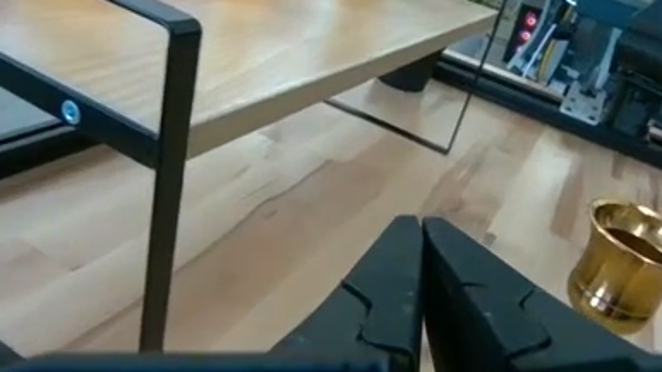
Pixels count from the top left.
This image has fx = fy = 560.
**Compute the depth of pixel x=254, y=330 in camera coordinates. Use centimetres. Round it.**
26cm.

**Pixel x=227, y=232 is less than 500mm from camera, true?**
Yes.

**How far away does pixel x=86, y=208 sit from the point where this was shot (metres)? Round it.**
0.33m.

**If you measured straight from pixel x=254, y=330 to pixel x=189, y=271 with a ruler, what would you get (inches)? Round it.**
2in.

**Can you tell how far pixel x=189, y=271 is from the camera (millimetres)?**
283mm.

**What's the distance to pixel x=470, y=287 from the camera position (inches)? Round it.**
3in.

